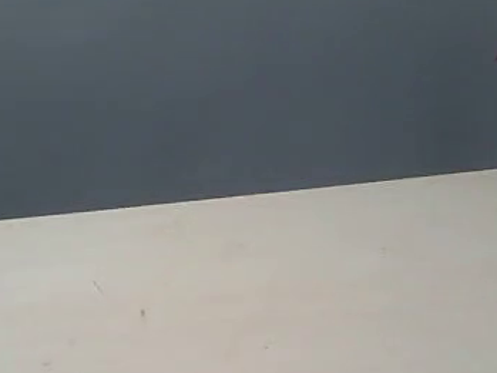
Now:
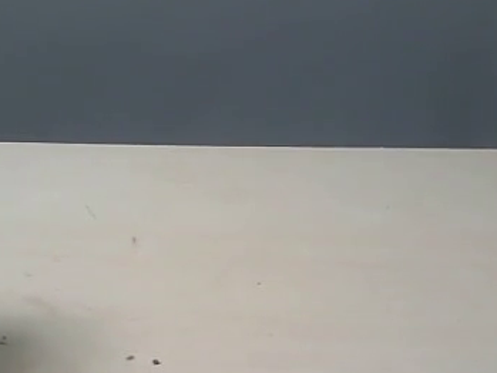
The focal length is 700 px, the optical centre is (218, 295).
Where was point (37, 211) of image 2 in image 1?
[47, 292]
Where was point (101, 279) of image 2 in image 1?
[115, 360]
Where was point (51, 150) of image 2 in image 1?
[53, 223]
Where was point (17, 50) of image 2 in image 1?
[9, 114]
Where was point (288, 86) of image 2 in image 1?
[275, 118]
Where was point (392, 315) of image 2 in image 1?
[397, 369]
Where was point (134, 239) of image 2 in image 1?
[142, 313]
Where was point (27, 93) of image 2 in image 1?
[23, 153]
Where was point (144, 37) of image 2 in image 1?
[130, 89]
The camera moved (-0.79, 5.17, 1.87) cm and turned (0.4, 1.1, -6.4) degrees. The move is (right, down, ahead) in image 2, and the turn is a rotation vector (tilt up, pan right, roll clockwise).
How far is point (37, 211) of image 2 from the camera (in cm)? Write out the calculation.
Match in image 1: (47, 292)
Lens distortion: small
Corrected for the turn = (47, 292) rotated by (-0.4, -1.1, 6.4) degrees = (34, 277)
Parallax in y = 277 - 211 = 66 px
Pixels from centre = 277 - 295 = -18 px
Depth = (focal length * move down - pixels from centre * move ahead) / parallax = (700 * 5.17 - (-18) * 1.87) / 66 = (3619 - (-33.66)) / 66 = 3652.66 / 66 = 55.3 cm
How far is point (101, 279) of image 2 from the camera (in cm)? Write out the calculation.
Match in image 1: (115, 360)
Lens distortion: small
Corrected for the turn = (115, 360) rotated by (-0.4, -1.1, 6.4) degrees = (94, 352)
Parallax in y = 352 - 279 = 73 px
Pixels from centre = 352 - 295 = 57 px
Depth = (focal length * move down - pixels from centre * move ahead) / parallax = (700 * 5.17 - 57 * 1.87) / 73 = (3619 - 106.59) / 73 = 3512.41 / 73 = 48.1 cm
